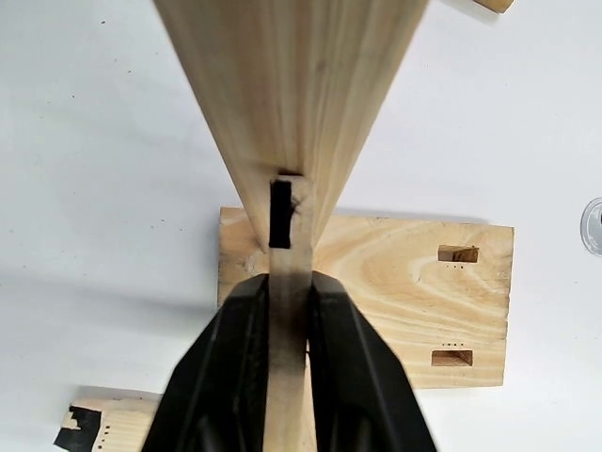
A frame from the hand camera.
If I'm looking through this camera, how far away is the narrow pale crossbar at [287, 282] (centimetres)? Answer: 8.2 centimetres
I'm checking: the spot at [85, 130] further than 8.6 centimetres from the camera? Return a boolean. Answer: true
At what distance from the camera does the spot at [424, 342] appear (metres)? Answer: 0.193 metres
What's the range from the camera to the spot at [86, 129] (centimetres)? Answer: 19.1 centimetres
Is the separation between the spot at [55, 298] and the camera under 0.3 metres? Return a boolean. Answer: true
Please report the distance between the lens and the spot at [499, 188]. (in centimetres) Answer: 23.6 centimetres
